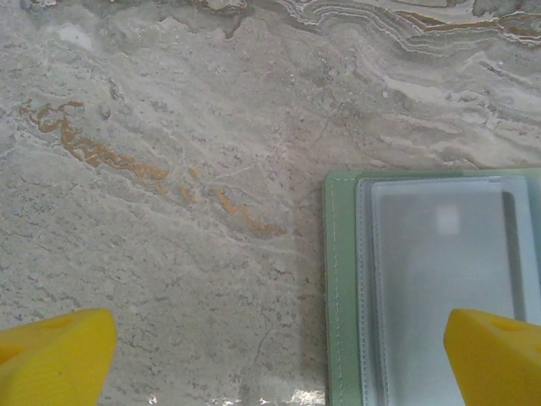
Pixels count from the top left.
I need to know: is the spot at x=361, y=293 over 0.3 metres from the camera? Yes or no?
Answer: no
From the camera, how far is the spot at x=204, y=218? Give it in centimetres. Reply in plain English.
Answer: Measured from the camera, the spot at x=204, y=218 is 13.7 centimetres away.
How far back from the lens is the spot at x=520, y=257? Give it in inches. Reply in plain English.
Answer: The distance between the lens and the spot at x=520, y=257 is 5.3 inches.
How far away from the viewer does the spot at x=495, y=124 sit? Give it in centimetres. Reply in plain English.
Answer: The spot at x=495, y=124 sits 14.1 centimetres from the camera.
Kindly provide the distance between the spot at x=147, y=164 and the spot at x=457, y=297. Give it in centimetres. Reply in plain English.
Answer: The segment joining the spot at x=147, y=164 and the spot at x=457, y=297 has a length of 13.9 centimetres.
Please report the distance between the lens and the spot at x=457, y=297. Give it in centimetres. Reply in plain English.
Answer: The spot at x=457, y=297 appears at a camera distance of 13.3 centimetres.
